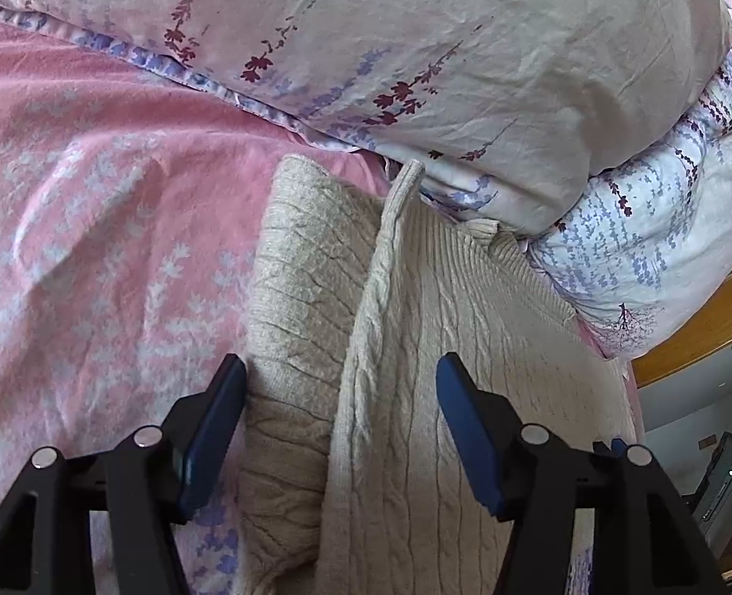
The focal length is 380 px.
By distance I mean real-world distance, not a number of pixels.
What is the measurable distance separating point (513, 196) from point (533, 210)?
30mm

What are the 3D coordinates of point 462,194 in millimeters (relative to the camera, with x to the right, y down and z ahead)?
(63, -65, 233)

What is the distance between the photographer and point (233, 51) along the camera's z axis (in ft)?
0.416

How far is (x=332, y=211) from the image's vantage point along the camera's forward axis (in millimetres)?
150

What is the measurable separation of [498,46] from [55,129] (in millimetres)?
187

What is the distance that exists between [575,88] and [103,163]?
8.71 inches

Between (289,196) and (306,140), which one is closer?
(289,196)

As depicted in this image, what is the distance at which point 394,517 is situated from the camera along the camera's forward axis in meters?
0.119

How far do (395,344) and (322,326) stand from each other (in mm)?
33

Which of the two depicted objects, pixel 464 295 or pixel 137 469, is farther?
pixel 464 295

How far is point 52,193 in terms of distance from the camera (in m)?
0.094

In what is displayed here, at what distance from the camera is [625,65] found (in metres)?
0.144

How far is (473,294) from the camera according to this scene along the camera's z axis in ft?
0.712

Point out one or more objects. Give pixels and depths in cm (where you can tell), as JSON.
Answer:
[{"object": "beige cable-knit sweater", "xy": [407, 372]}, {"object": "pink floral bedsheet", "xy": [36, 236], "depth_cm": 8.7}]

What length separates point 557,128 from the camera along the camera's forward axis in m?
0.180

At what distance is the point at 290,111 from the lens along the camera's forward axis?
0.569 ft

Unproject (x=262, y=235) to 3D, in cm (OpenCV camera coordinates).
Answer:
(-4.0, -2.3, 14.1)

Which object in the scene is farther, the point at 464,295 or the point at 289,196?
the point at 464,295
